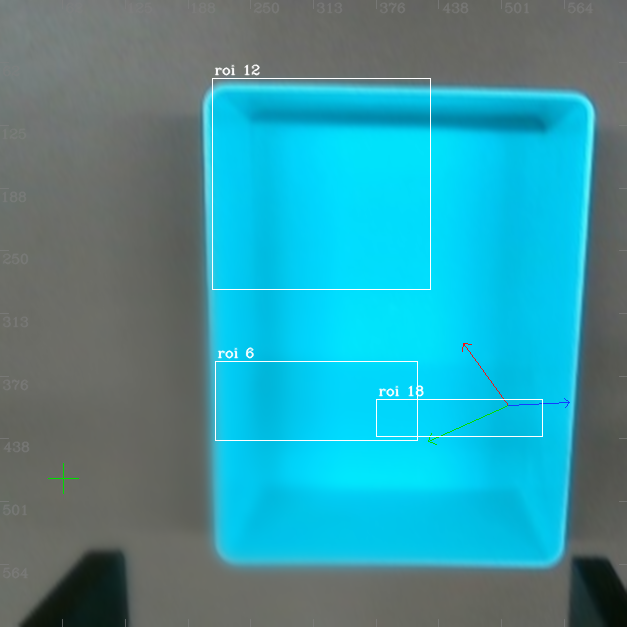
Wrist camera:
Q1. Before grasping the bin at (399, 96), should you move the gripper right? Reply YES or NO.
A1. YES

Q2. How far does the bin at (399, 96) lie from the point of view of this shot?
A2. Roughly 18.9 inches

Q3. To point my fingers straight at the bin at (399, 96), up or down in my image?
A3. Up

